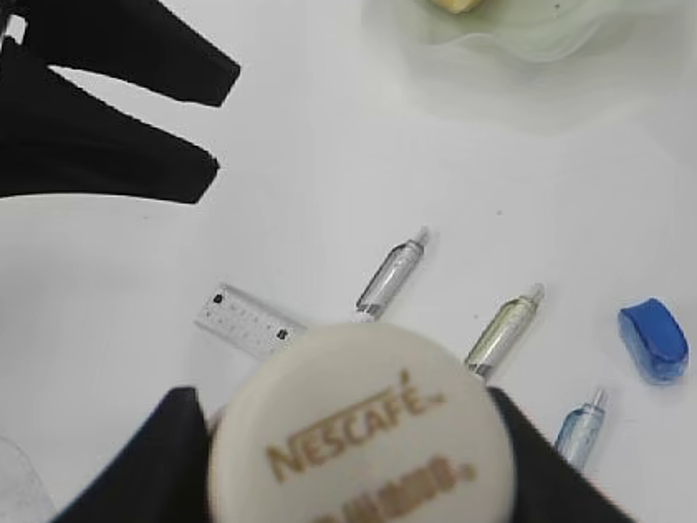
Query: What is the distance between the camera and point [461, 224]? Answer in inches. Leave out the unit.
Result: 19
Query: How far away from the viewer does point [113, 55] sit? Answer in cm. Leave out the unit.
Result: 29
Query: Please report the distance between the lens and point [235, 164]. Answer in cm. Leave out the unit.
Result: 53
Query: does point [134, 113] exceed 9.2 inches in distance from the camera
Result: Yep
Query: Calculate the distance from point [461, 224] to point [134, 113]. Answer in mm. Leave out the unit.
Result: 248
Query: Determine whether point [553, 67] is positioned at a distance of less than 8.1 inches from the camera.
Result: Nope
